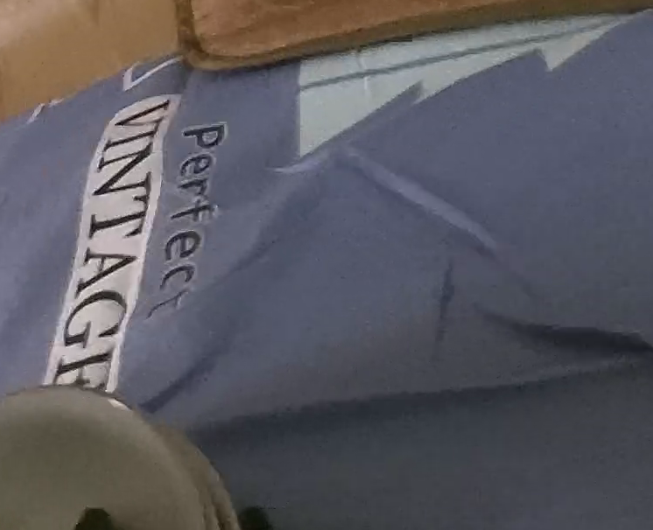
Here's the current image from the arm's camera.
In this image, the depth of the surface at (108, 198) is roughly 26.7 cm.
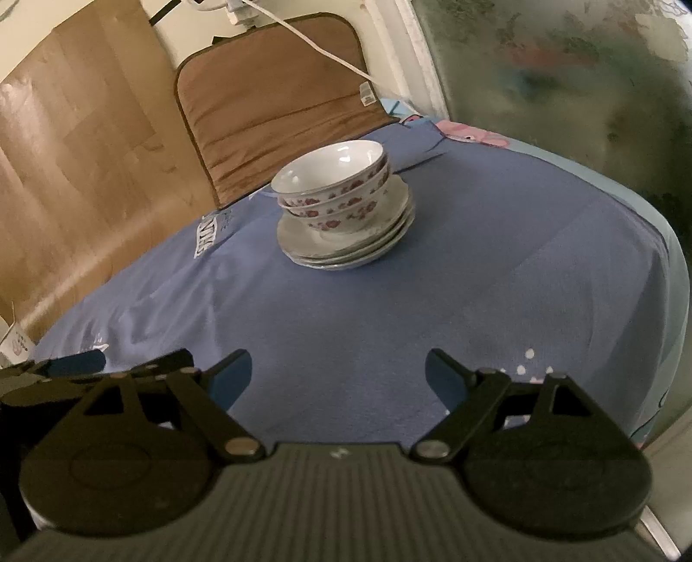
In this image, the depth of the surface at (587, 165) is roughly 36.3 cm.
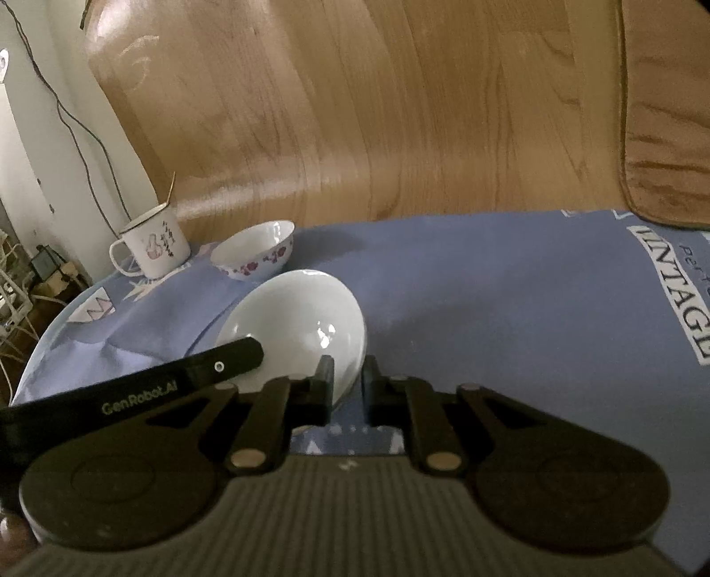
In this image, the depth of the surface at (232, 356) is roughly 15.7 cm.
